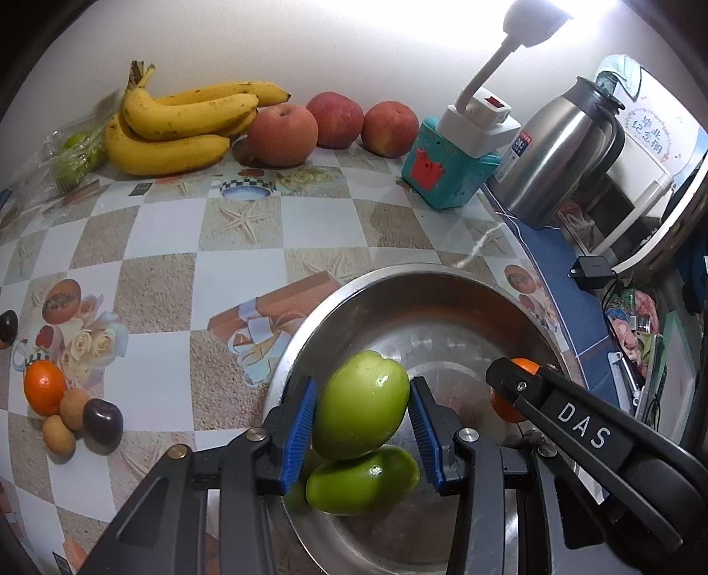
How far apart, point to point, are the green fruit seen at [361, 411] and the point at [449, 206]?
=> Measured in 3D, the distance from the green fruit seen at [361, 411] to the point at [449, 206] is 0.257 metres.
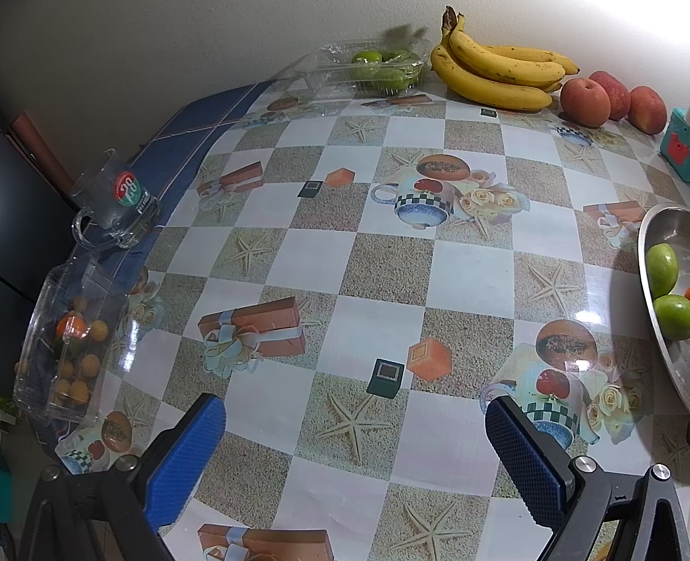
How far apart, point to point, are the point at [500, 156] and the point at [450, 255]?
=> Measured in 3D, the distance from the point at [500, 156] to the point at [450, 255] is 0.142 metres.
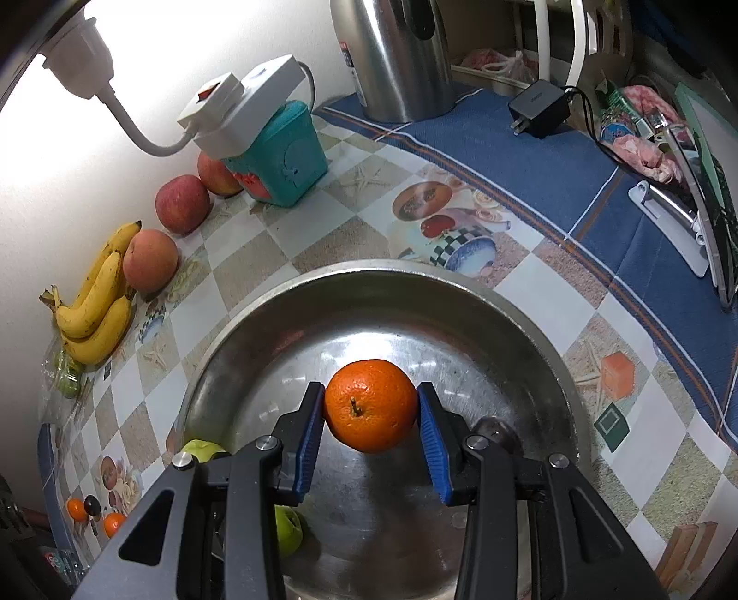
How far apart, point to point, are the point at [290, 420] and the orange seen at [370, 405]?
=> Measured in 3D, the distance from the point at [290, 420] to the orange seen at [370, 405] is 0.030 metres.
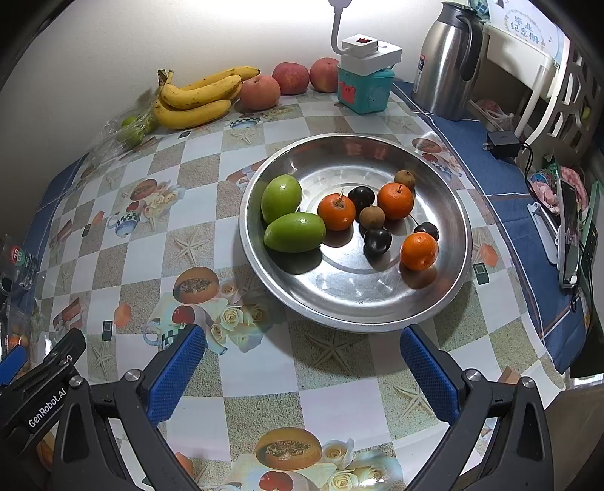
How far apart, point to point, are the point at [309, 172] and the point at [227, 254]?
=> Measured in 3D, the distance from the point at [309, 172] to the point at [227, 254] is 0.135 metres.
